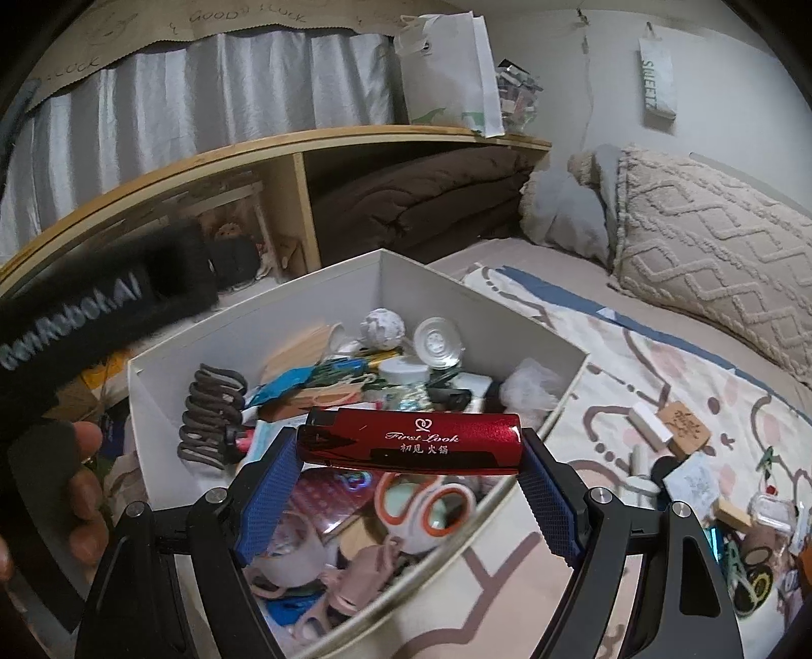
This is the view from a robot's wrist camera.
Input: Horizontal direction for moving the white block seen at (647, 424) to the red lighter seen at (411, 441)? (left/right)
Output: left
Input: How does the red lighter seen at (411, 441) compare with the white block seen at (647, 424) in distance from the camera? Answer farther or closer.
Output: closer
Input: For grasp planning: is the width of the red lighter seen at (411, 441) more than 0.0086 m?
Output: yes
